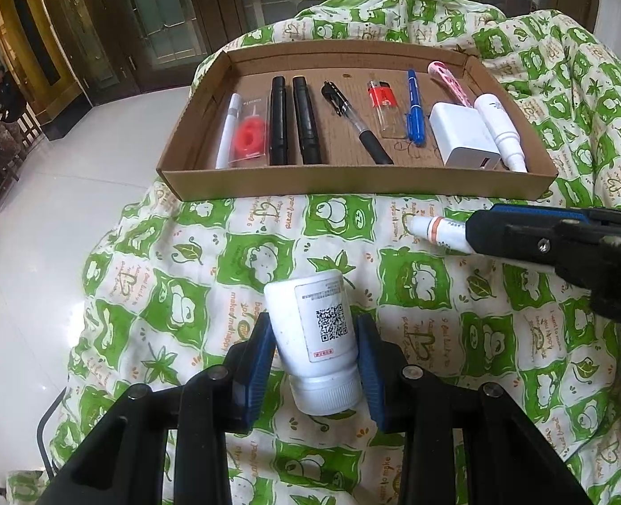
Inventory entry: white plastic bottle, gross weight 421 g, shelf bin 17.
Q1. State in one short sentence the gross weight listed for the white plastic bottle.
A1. The listed gross weight is 421 g.

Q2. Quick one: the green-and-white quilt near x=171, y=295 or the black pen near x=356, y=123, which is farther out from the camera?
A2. the black pen

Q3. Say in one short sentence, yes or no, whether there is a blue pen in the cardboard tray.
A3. Yes, there is a blue pen in the cardboard tray.

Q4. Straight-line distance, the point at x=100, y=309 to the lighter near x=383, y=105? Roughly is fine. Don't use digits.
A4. twenty-seven centimetres

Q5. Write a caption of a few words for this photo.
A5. Robot gripper holding a white bottle

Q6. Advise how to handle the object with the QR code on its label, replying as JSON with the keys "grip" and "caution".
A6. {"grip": "Hold it by its sides with light, even pressure", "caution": "Avoid squeezing hard enough to dent the plastic or let it slip"}

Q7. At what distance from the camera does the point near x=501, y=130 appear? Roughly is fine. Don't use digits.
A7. eighteen centimetres

